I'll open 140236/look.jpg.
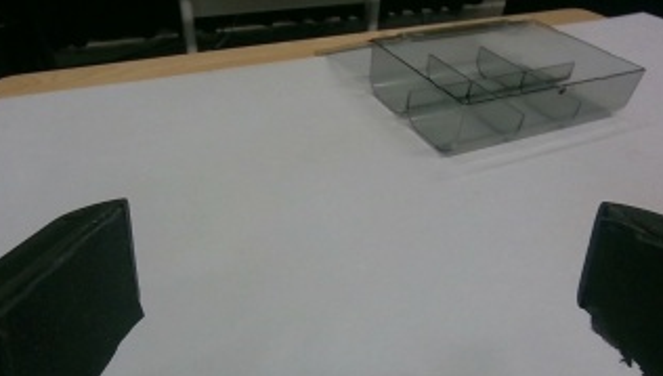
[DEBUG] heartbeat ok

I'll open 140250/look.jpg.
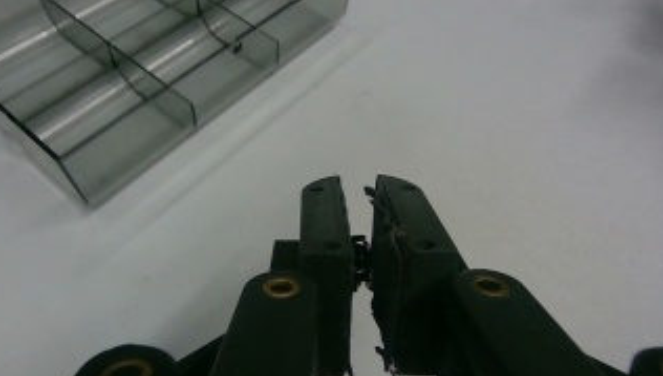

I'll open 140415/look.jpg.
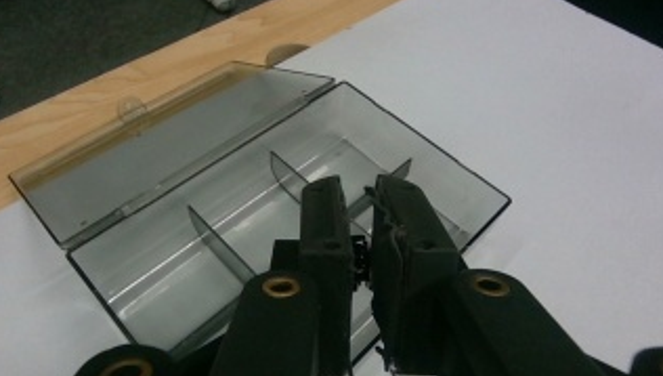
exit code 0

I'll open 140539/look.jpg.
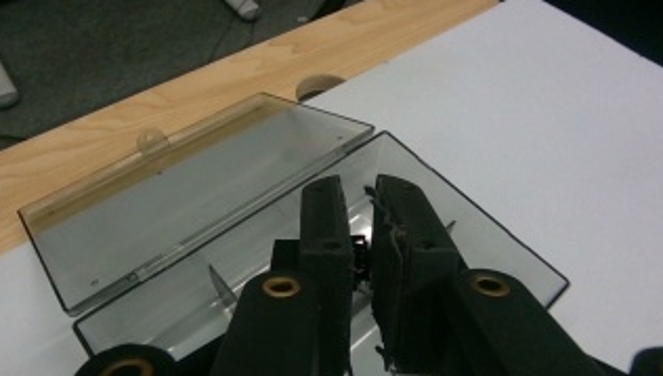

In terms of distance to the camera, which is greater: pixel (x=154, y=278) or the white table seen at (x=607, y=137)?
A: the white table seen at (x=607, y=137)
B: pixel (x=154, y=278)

A

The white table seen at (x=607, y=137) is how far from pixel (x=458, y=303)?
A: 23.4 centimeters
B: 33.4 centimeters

B

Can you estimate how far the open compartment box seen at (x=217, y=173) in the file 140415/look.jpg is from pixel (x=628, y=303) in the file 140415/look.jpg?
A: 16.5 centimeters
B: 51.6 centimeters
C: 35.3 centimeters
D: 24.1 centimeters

D

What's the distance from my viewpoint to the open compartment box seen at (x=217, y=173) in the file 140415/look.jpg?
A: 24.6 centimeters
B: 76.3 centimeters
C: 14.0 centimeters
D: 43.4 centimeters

A

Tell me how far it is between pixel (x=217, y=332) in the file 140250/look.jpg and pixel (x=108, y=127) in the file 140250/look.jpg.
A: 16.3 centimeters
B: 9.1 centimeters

B

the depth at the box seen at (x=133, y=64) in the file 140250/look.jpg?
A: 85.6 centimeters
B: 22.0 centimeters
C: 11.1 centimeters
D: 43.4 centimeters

B

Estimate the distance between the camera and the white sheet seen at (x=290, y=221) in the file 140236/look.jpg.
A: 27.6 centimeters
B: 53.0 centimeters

A

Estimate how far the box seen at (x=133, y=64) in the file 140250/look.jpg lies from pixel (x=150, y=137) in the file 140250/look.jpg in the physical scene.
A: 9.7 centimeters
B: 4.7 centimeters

B

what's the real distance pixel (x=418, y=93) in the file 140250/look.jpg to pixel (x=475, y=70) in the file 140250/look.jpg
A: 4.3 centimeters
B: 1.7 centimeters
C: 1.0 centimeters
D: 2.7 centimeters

A

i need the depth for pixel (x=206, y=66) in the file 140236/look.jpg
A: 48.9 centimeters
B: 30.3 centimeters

A

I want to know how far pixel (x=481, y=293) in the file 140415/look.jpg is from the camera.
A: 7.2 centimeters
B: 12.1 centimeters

A

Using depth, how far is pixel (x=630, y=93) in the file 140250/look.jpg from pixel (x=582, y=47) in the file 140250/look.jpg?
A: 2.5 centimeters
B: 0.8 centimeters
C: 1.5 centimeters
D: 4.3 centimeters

D

